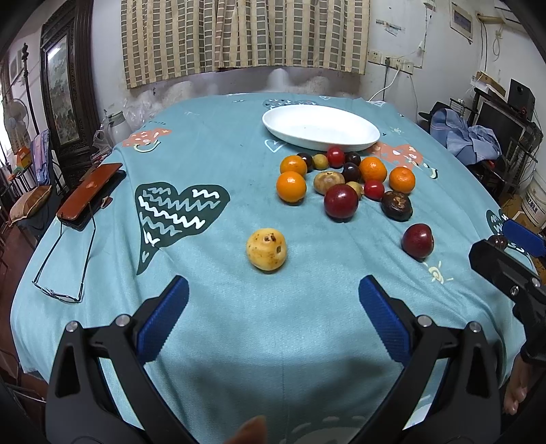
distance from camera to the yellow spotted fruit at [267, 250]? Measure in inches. ~7.1 in
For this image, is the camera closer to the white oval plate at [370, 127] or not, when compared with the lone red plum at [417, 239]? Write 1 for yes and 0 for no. 0
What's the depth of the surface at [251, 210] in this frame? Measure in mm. ~252 mm
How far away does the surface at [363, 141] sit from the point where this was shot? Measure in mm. ~406 mm
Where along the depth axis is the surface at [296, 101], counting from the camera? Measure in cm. ~59.4 cm
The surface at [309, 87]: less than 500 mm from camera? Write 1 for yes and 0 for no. 0
